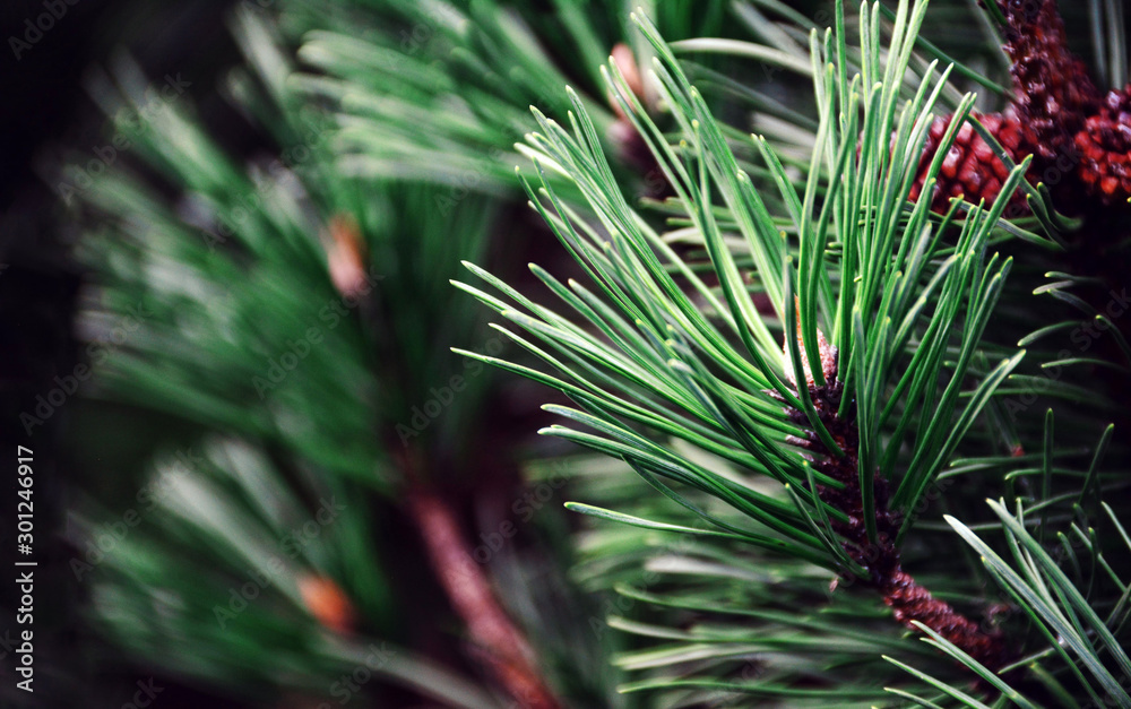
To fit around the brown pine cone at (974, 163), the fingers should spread 2.3 centimetres.
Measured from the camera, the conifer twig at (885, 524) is 16.8 centimetres away.
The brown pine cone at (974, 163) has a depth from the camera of 17.5 centimetres.
